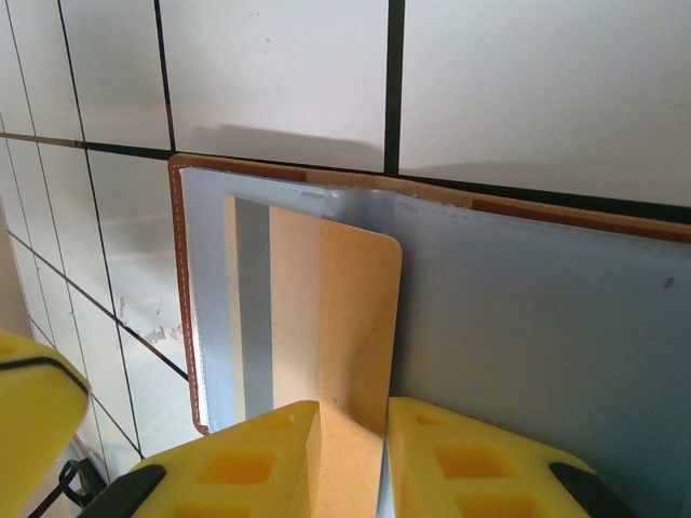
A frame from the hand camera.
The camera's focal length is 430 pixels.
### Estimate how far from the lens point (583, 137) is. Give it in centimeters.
6.4 centimeters

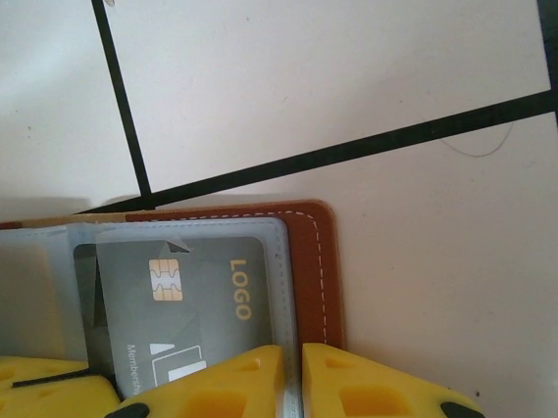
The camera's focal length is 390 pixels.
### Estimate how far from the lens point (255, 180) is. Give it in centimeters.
9.6 centimeters

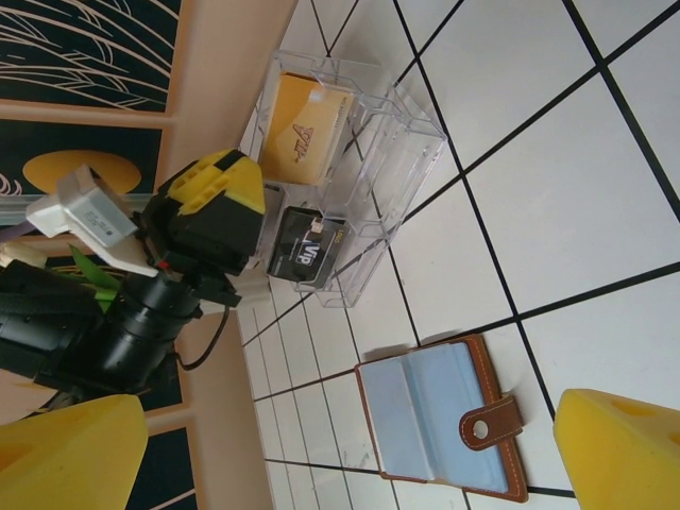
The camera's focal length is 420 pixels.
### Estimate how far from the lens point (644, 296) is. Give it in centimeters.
19.2 centimeters

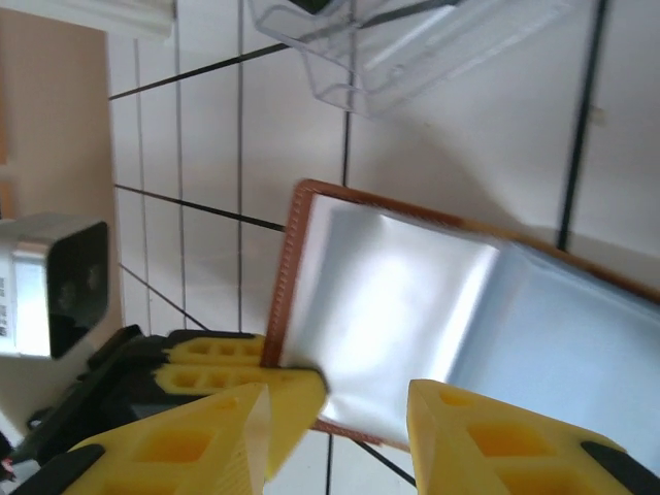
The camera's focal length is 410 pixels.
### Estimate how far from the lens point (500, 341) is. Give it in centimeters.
13.8 centimeters

